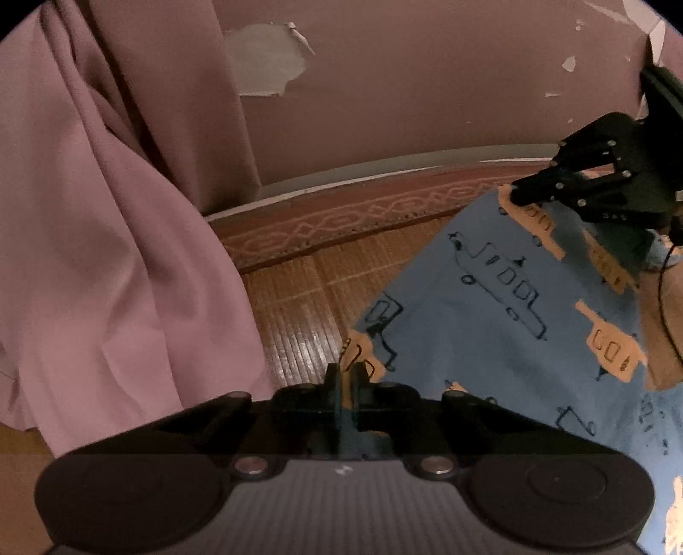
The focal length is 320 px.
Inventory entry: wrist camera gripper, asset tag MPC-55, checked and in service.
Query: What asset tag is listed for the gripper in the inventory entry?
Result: MPC-55
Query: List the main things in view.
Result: Pink fabric, blue printed cloth, black grippers, wall with peeling paint, brown floor
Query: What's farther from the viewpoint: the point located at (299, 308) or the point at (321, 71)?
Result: The point at (321, 71).
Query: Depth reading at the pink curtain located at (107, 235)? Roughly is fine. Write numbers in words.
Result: Thirteen centimetres.
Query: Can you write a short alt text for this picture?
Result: A black gripper reaches toward a blue cloth printed with vehicles, with pink fabric hanging to the left.
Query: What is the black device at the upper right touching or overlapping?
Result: The blue patterned cloth
